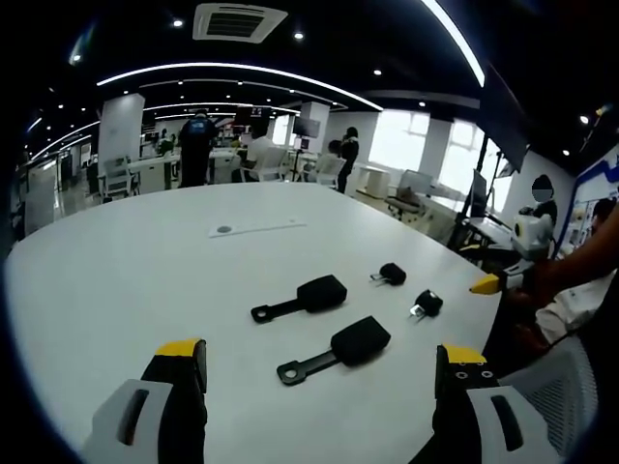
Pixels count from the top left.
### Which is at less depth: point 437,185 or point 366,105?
Point 437,185.

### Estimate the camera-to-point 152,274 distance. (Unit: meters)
~0.30 m.

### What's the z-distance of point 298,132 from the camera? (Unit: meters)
~3.31 m.

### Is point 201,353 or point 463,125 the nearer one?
Point 201,353.

